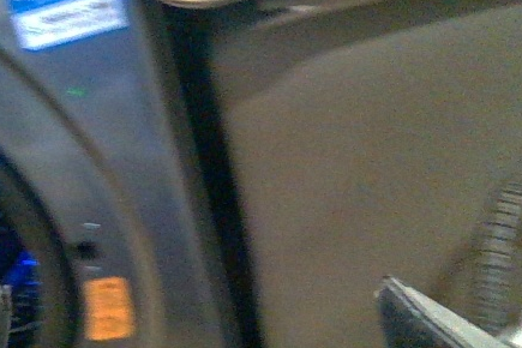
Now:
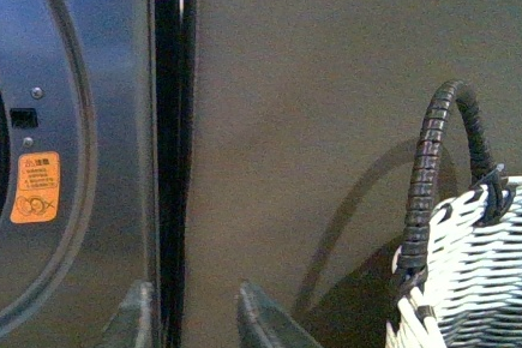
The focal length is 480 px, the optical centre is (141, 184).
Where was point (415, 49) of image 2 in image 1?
[477, 127]
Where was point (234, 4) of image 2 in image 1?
[263, 116]
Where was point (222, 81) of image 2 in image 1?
[268, 187]
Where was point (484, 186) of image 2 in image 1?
out of view
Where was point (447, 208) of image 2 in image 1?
out of view
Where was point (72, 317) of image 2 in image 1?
out of view
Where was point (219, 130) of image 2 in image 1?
[276, 233]
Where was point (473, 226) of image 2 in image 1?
out of view
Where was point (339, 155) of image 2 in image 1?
[414, 243]
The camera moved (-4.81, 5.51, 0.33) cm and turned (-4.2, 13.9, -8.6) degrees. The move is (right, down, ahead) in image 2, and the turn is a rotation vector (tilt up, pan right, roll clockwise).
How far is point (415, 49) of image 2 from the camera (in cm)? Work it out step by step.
Match in image 1: (477, 127)
Lens distortion: small
Corrected for the turn = (477, 127) rotated by (4.2, -13.9, 8.6) degrees = (334, 137)
Parallax in y = 137 - 49 = 88 px
Pixels from centre = 137 - 184 = -47 px
Depth = (focal length × move down - pixels from centre × move ahead) / parallax = (480 × 5.51 - (-47) × 0.33) / 88 = (2644.8 - (-15.51)) / 88 = 2660.31 / 88 = 30.2 cm
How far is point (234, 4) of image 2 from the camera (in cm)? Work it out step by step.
Match in image 1: (263, 116)
Lens distortion: small
Corrected for the turn = (263, 116) rotated by (4.2, -13.9, 8.6) degrees = (156, 93)
Parallax in y = 93 - 4 = 89 px
Pixels from centre = 93 - 184 = -91 px
Depth = (focal length × move down - pixels from centre × move ahead) / parallax = (480 × 5.51 - (-91) × 0.33) / 89 = (2644.8 - (-30.03)) / 89 = 2674.83 / 89 = 30.1 cm
